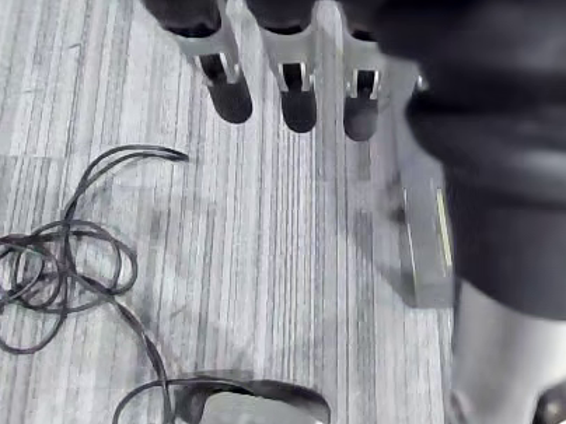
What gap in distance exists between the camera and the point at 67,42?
2.227 ft

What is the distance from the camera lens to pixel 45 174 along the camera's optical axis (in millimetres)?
634

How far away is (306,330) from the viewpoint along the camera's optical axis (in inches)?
23.58

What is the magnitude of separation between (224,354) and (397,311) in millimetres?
246

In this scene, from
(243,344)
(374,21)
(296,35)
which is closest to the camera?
(374,21)

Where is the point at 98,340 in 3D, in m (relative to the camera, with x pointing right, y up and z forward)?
(-0.227, -0.162, 0.589)

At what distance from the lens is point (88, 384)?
0.578m

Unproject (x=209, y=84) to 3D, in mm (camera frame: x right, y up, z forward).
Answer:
(-28, 49, 170)

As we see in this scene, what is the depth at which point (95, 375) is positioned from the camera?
22.82 inches

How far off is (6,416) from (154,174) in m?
0.335

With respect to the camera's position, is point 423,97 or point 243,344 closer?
point 423,97

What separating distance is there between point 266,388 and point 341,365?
10.3 cm

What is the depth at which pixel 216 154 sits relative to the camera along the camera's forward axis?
65.1 centimetres

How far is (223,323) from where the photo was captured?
59.7 centimetres

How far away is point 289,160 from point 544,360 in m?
0.590

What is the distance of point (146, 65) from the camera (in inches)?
26.62

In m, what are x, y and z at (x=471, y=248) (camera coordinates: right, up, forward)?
(0.031, -0.006, 0.066)

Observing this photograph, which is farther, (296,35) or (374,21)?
(296,35)

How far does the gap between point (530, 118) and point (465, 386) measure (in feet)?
0.230

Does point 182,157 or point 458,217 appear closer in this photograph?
point 458,217

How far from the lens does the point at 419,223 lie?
63.0 cm

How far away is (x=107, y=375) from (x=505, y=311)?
60.0cm

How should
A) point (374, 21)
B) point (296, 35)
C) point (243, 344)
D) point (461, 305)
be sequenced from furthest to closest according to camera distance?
point (243, 344) > point (296, 35) > point (461, 305) > point (374, 21)
